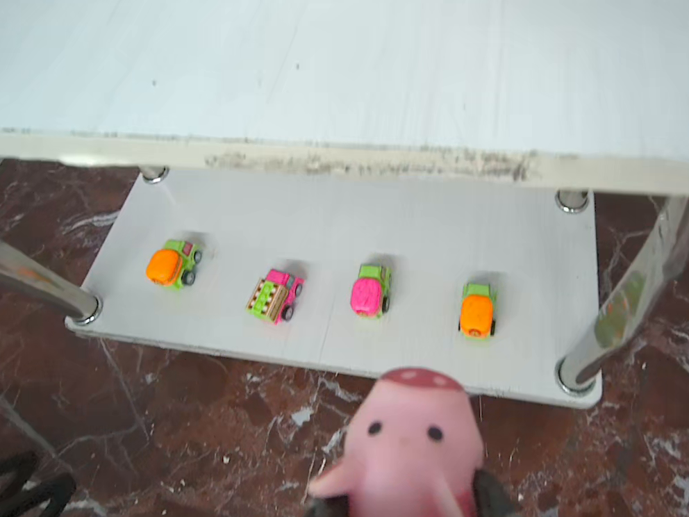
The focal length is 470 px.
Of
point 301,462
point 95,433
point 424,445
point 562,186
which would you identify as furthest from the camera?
point 95,433

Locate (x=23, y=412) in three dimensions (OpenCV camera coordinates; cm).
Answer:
(-32.9, 14.7, 55.2)

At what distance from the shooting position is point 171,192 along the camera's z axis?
55.3 cm

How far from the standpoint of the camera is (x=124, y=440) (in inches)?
20.05

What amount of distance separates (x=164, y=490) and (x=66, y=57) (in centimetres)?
39.2

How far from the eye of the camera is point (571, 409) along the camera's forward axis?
41.2 cm

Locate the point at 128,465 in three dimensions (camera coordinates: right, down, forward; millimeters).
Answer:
(-202, 184, 497)

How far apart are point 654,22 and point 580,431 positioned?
0.36 metres

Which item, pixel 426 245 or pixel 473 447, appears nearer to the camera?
pixel 473 447

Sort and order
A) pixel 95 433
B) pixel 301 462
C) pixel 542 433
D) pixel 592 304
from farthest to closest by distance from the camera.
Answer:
1. pixel 95 433
2. pixel 301 462
3. pixel 542 433
4. pixel 592 304

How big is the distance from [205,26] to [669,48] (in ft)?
0.57

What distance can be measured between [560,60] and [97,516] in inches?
20.81

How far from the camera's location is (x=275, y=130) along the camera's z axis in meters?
0.16

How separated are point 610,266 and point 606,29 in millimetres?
372

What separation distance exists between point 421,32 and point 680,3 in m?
0.09

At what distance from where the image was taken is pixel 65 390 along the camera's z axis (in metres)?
0.55

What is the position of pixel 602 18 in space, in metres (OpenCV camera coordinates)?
(0.091, -0.079, 0.150)

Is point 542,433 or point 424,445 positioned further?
point 542,433

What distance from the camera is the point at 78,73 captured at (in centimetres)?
19.8

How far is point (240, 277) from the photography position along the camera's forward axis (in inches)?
18.94

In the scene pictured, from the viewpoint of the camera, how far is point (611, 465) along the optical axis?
0.39 metres

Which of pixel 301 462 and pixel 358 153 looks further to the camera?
pixel 301 462

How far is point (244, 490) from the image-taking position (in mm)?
459
